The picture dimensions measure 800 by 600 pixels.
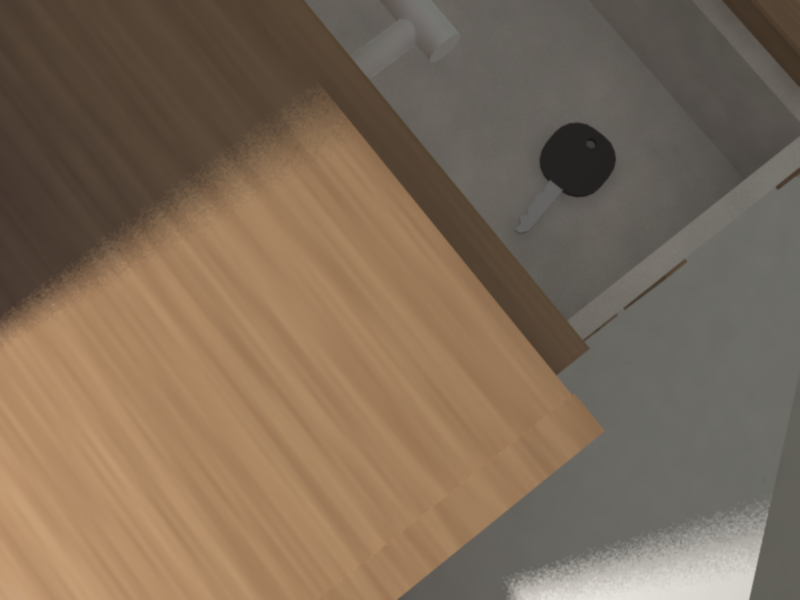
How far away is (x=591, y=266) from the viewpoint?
412mm

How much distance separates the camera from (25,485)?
219 mm

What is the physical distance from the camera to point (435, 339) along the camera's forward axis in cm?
22.4

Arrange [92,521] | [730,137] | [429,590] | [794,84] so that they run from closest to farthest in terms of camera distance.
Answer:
[92,521] < [794,84] < [730,137] < [429,590]

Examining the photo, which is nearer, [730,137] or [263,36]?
[263,36]

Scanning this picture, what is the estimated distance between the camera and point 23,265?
0.745 feet

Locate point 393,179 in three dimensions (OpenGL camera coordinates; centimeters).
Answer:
(-0.1, 2.6, -23.0)

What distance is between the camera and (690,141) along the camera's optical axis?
421mm

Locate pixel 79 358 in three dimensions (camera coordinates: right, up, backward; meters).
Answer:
(-0.067, -0.012, -0.224)

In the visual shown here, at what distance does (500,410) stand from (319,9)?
0.841 ft

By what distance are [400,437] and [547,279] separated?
20.2 centimetres

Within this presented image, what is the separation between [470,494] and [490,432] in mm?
13

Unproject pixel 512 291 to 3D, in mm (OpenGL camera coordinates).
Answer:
(25, 2, -238)

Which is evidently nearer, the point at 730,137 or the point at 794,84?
the point at 794,84

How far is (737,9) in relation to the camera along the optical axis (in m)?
0.36

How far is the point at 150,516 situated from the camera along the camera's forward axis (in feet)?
0.72

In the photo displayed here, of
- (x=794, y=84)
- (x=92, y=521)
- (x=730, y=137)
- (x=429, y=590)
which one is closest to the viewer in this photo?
(x=92, y=521)

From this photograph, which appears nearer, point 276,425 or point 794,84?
point 276,425

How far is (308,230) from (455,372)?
0.04 m

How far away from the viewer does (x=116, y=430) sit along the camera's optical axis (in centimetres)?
22.1

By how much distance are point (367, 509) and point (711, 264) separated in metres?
0.54

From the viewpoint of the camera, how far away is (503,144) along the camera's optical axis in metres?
0.42

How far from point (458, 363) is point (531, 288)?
0.03 meters
